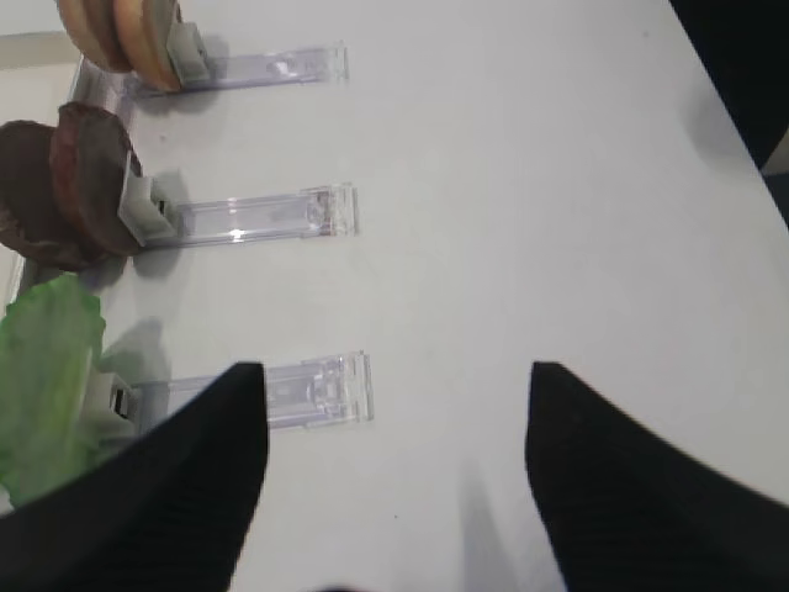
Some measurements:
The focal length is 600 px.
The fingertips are 8.1 in off the table.
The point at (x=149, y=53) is 2.2 in above the table.
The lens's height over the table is 12.7 in.
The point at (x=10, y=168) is 2.8 in above the table.
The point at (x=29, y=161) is 2.6 in above the table.
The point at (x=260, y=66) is 0.0 in above the table.
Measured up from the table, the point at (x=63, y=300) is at 2.7 in.
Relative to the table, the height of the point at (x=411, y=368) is 0.0 in.
